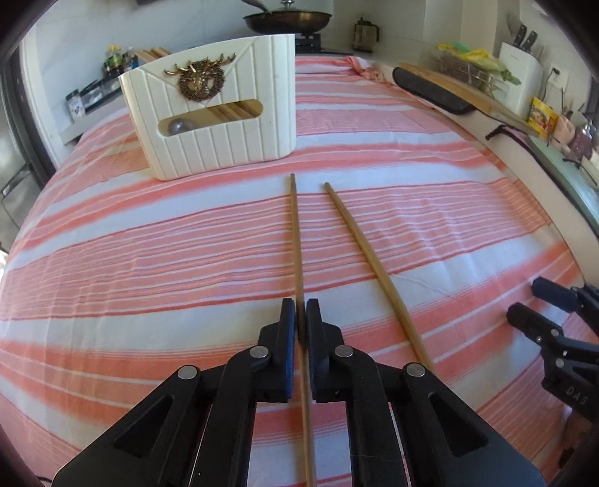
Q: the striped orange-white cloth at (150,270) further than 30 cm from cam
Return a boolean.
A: False
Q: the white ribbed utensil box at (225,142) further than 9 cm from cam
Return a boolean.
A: True
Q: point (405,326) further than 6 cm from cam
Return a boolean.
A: True
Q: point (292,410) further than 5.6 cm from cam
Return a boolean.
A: True
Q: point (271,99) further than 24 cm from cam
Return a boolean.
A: False
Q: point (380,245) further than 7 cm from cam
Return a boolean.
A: True
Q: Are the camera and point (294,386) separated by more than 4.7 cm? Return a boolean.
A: True
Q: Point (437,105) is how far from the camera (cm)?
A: 31.6
